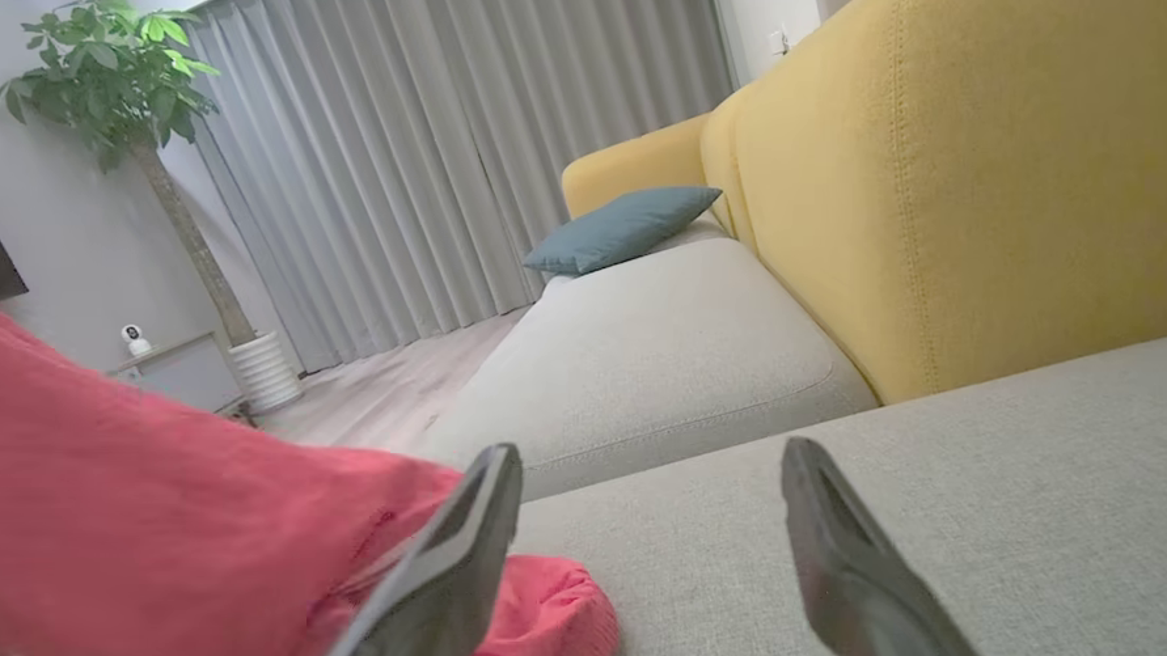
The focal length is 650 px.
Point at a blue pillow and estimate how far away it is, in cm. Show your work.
Pixel: (645, 216)
Edges: (540, 270), (706, 187)
Size in pixels = √((706 − 540)² + (270 − 187)²) = 186 px
True size ≈ 51.4 cm
Distance = focal length × true size ÷ size in pixels = 650 × 51.4 ÷ 186 = 179.6 cm
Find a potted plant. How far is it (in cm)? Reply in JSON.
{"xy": [109, 85], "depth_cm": 269.1}
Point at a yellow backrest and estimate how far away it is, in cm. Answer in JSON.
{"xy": [993, 160], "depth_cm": 49.0}
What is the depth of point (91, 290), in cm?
272.2
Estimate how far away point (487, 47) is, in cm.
335.9
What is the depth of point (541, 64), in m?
3.379
